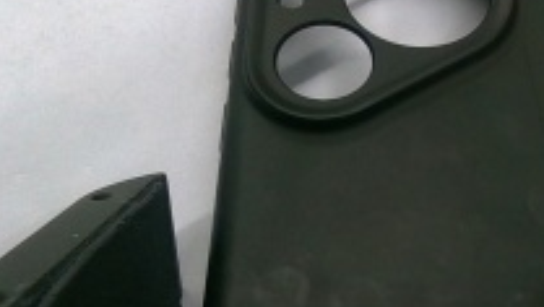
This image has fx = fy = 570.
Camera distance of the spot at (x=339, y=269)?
88 millimeters
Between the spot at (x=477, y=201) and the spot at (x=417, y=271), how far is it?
16 millimeters
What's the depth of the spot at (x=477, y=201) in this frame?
90 millimeters
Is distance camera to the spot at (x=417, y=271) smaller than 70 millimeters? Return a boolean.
false
